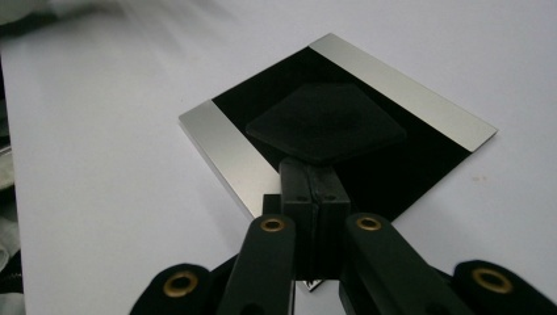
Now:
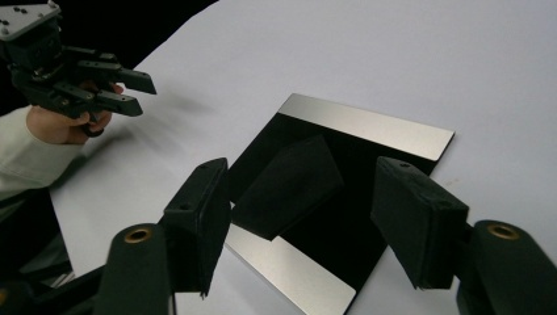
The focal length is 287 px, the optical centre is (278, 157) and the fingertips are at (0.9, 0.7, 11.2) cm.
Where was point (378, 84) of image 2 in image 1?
[428, 57]
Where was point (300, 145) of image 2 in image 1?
[329, 86]
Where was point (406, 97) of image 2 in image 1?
[454, 80]
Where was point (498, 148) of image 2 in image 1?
[536, 162]
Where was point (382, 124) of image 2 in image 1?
[423, 97]
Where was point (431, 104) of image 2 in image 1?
[479, 96]
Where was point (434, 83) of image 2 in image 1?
[487, 76]
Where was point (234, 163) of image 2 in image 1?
[243, 82]
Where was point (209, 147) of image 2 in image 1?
[217, 56]
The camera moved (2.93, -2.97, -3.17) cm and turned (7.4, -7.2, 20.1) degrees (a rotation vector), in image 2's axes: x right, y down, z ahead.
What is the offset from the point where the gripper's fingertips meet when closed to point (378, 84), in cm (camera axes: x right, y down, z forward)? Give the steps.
In image 1: (428, 57)
Lens distortion: small
Corrected for the turn = (428, 57) rotated by (-7.4, 7.2, -20.1) degrees = (428, 39)
Shift in x = 428 - 378 = 50 px
Pixels from centre = 428 - 278 = 150 px
Depth = (focal length · move right - pixels from centre · move ahead) / shift = (287 · 2.93 - 150 · (-3.17)) / 50 = (840.91 - (-475.5)) / 50 = 1316.41 / 50 = 26.3 cm
Right of the camera = (x - centre x) · depth / focal length = (378 - 278) · 26.3 / 287 = 9.2 cm
Down from the camera = (y - centre y) · depth / focal length = (84 - 157) · 26.3 / 287 = -6.7 cm
Offset = (right, down, depth) - fingertips = (9.2, -6.7, 26.3) - (0.9, 0.7, 11.2) = (8.3, -7.4, 15.1) cm
Between the fingers? no
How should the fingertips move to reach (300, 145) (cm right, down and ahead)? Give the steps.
In image 1: (329, 86)
Lens distortion: small
Corrected for the turn = (329, 86) rotated by (-7.4, 7.2, -20.1) degrees = (343, 103)
Shift in x = 343 - 300 = 43 px
Pixels from centre = 343 - 278 = 65 px
Depth = (focal length · move right - pixels from centre · move ahead) / shift = (287 · 2.93 - 65 · (-3.17)) / 43 = (840.91 - (-206.05)) / 43 = 1046.96 / 43 = 24.3 cm
Right of the camera = (x - centre x) · depth / focal length = (300 - 278) · 24.3 / 287 = 1.9 cm
Down from the camera = (y - centre y) · depth / focal length = (145 - 157) · 24.3 / 287 = -1.0 cm
Offset = (right, down, depth) - fingertips = (1.9, -1.0, 24.3) - (0.9, 0.7, 11.2) = (1.0, -1.7, 13.1) cm
Between the fingers? no
